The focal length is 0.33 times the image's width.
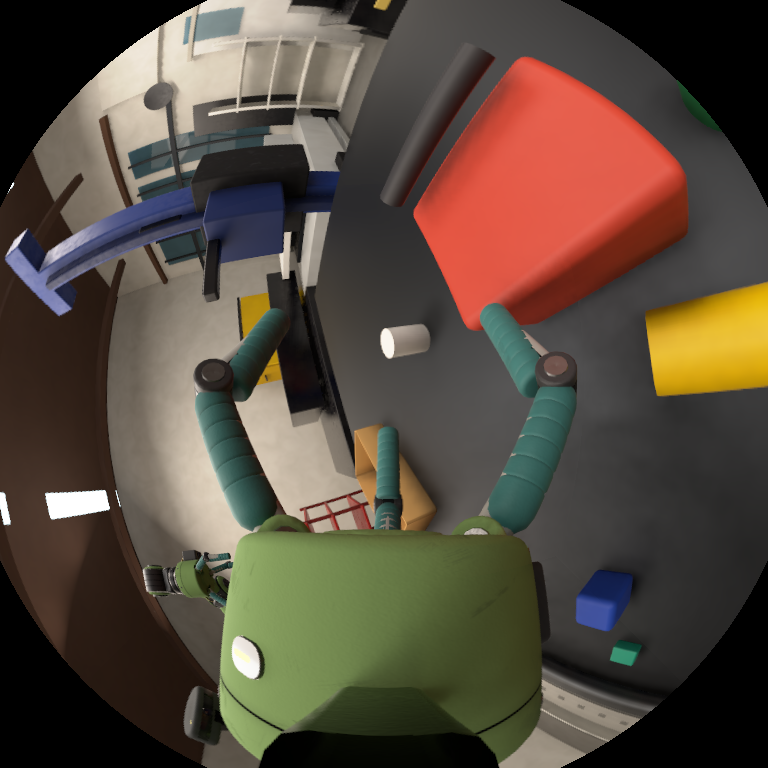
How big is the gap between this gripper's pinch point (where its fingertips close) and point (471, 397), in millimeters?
160

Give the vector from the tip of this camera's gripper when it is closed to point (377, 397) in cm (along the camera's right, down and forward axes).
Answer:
(-1.4, 3.8, 38.7)

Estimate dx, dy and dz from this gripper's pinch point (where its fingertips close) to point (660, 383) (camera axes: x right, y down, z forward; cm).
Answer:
(12.5, 1.0, -6.3)

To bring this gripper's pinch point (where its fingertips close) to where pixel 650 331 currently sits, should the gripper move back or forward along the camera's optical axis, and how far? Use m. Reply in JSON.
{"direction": "back", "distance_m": 0.062}

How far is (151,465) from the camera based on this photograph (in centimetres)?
304.0

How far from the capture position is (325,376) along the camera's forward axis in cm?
244.1

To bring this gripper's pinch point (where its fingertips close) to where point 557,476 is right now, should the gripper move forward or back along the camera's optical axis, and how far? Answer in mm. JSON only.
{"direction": "forward", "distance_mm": 40}

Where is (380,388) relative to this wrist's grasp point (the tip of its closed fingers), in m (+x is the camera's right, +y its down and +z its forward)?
(-0.008, 0.019, 0.361)

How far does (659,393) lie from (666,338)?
0.03 m

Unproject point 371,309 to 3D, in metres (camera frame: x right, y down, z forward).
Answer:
(-0.023, -0.135, 0.449)

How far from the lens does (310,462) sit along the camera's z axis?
4088 millimetres

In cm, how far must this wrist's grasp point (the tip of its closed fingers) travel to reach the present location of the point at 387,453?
5.6

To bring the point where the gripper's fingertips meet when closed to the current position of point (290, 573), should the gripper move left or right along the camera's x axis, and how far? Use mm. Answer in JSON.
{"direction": "left", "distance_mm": 16}

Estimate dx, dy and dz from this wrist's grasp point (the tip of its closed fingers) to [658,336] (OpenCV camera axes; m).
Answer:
(0.119, -0.010, -0.067)

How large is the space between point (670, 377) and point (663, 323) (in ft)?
0.08

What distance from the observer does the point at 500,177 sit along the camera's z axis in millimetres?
81

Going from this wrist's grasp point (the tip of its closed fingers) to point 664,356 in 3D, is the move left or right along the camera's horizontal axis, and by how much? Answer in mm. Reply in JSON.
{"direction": "right", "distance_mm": 120}

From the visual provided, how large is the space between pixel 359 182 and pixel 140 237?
916 mm

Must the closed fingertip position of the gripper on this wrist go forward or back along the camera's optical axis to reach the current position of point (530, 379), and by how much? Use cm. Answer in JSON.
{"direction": "back", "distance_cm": 5.9}

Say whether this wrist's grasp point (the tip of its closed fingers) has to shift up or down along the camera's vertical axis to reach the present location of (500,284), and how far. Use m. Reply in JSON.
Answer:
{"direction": "up", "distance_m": 0.036}
